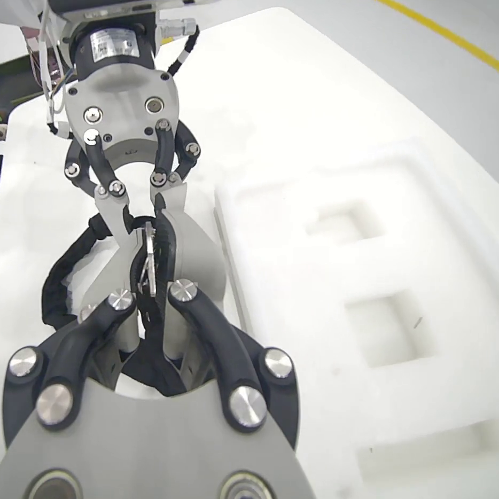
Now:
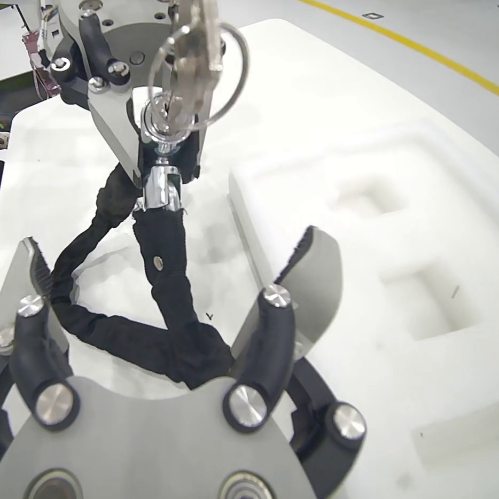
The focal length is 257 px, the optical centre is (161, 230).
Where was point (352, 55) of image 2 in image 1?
[364, 34]
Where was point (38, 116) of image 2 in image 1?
[35, 115]
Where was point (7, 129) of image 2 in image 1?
[5, 122]
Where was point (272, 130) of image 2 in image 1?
[263, 139]
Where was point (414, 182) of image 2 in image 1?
[394, 207]
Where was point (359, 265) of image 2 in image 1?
[328, 291]
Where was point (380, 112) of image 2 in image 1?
[373, 123]
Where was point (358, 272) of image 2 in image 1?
[326, 299]
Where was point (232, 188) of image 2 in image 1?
[217, 204]
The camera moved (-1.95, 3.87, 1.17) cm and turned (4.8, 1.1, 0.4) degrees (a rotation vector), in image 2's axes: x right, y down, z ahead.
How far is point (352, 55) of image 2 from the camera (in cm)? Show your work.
Same point in image 1: (364, 34)
Lens distortion: too large to triangulate
Estimated depth ≈ 139.8 cm
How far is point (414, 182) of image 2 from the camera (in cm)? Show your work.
Same point in image 1: (394, 207)
Lens distortion: too large to triangulate
Estimated depth ≈ 20.9 cm
